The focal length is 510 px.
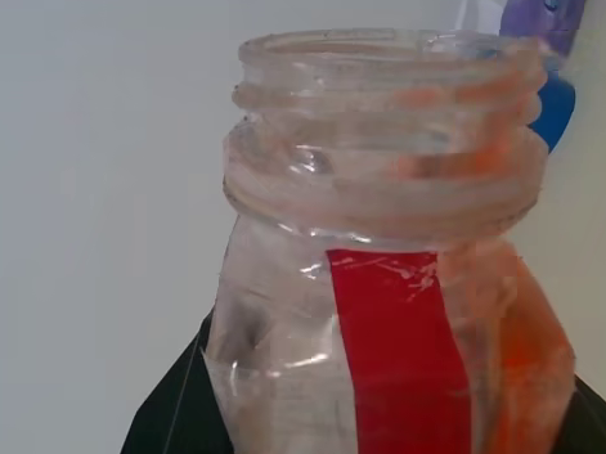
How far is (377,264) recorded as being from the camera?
2.78 inches

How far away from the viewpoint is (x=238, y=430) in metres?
0.064

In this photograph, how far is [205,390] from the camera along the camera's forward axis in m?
0.069

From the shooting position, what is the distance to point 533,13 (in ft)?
1.745

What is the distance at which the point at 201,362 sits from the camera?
0.242 feet

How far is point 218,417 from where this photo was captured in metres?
0.065
